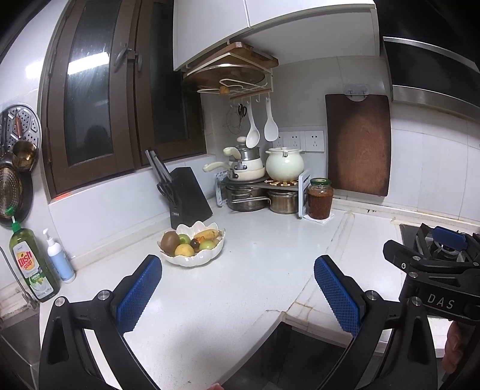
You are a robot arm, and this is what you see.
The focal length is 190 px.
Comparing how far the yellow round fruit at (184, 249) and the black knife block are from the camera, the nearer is the yellow round fruit.
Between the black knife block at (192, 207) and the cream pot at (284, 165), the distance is 38.5cm.
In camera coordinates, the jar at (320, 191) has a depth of 61.8cm.
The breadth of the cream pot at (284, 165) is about 15.3cm.
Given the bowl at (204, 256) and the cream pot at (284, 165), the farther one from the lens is the cream pot.
